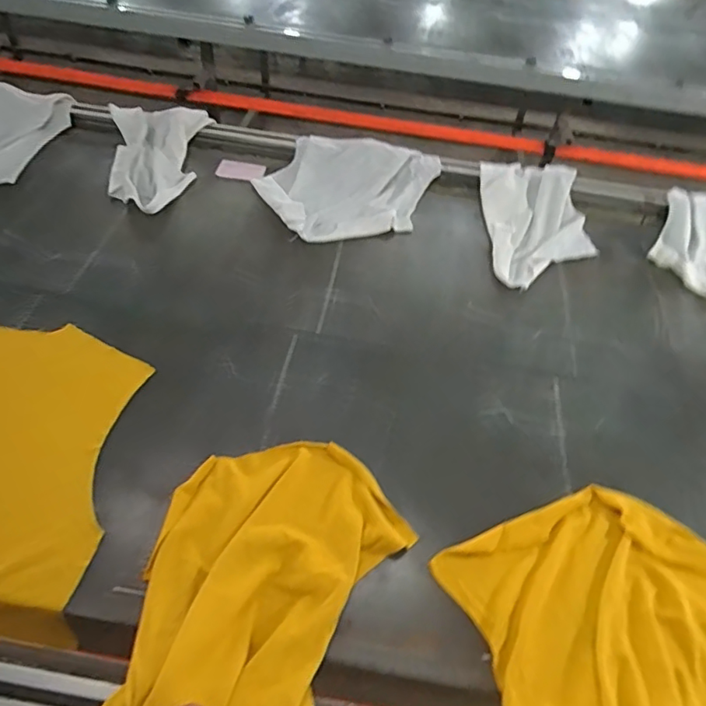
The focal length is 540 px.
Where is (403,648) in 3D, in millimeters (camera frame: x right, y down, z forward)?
(67, 390, 718)

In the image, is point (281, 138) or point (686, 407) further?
point (281, 138)

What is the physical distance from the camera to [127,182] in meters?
1.200

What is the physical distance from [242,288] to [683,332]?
35.34 inches

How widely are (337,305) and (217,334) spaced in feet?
0.795

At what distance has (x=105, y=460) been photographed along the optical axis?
2.805 ft

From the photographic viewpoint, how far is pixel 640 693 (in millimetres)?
665

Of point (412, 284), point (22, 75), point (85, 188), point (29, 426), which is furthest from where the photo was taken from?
point (22, 75)

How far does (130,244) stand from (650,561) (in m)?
1.090

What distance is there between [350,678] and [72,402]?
0.620 meters

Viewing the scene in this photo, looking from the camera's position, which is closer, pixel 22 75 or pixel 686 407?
pixel 686 407

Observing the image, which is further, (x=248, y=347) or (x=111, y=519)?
(x=248, y=347)

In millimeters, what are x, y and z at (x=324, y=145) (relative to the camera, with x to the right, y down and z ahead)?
(-72, -529, 1386)

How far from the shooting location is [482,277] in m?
1.157

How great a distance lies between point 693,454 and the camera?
3.043ft

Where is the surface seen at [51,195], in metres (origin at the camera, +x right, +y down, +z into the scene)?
(-0.690, -0.361, 1.243)

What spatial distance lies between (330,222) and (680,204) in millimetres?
868

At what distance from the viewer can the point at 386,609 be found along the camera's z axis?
0.747 m

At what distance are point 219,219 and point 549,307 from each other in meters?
0.731

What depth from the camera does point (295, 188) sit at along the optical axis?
4.191 ft

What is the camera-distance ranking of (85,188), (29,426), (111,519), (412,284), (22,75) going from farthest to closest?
(22,75) > (85,188) > (412,284) > (29,426) > (111,519)

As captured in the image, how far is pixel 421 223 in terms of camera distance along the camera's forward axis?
4.147ft

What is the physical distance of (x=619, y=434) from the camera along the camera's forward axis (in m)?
0.944
